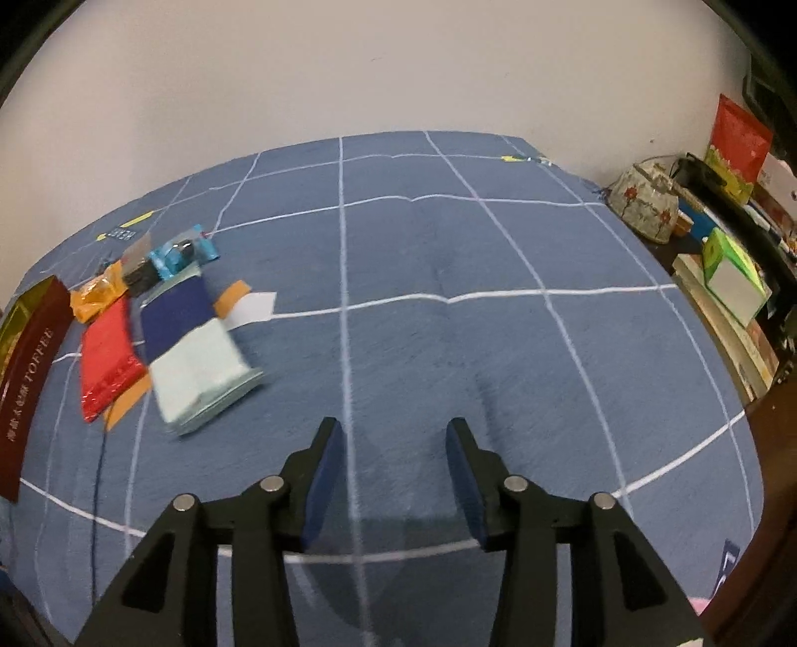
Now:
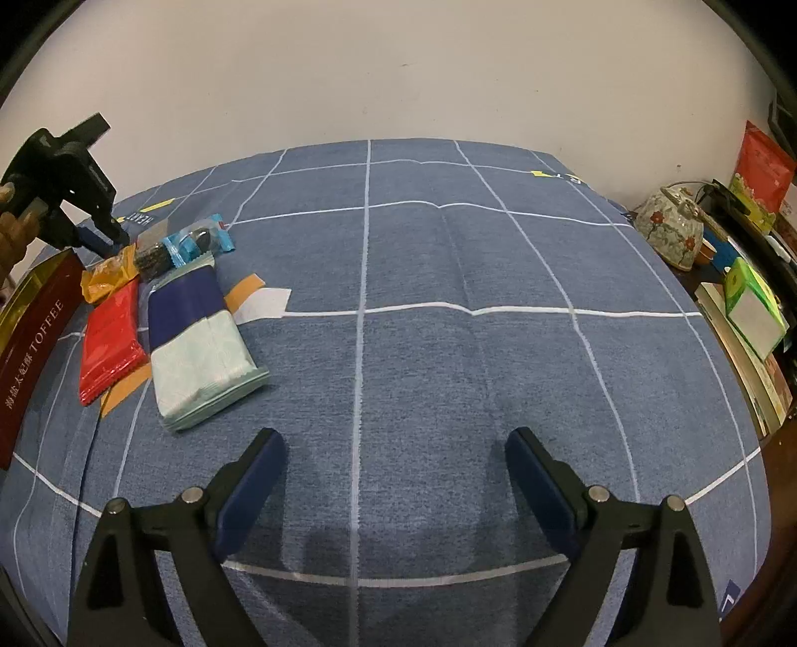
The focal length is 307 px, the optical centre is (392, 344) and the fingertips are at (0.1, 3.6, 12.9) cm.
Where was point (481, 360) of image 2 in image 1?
[460, 344]
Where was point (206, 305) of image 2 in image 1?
[197, 314]
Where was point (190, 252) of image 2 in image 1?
[176, 264]
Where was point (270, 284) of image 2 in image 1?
[256, 289]
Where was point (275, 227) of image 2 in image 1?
[256, 232]
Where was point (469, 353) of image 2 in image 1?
[448, 339]
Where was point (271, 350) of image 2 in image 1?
[262, 351]
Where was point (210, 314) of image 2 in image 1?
[202, 322]
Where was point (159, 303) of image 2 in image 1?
[151, 316]
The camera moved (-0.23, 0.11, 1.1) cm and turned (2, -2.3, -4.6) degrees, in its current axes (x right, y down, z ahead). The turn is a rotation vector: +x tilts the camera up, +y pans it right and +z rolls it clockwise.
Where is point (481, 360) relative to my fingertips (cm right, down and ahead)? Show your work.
In image 1: (460, 344)
Lens distortion: too large to triangulate
Depth by eye ≈ 14.2 cm
Right of the camera ≈ 4.3 cm
Down from the camera ≈ 0.8 cm
Offset = (right, down, depth) − fingertips = (4.3, 0.8, 14.2) − (0.1, 3.6, 12.9) = (4.2, -2.8, 1.3) cm
Would the fingertips close on that exact spot? no
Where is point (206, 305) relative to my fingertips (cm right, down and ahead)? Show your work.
In image 1: (197, 314)
Lens distortion: too large to triangulate
Depth by eye ≈ 15.0 cm
Right of the camera ≈ -10.6 cm
Down from the camera ≈ -2.2 cm
Offset = (right, down, depth) − fingertips = (-10.6, -2.2, 15.0) − (0.1, 3.6, 12.9) = (-10.7, -5.8, 2.1) cm
Would the fingertips close on that exact spot? no
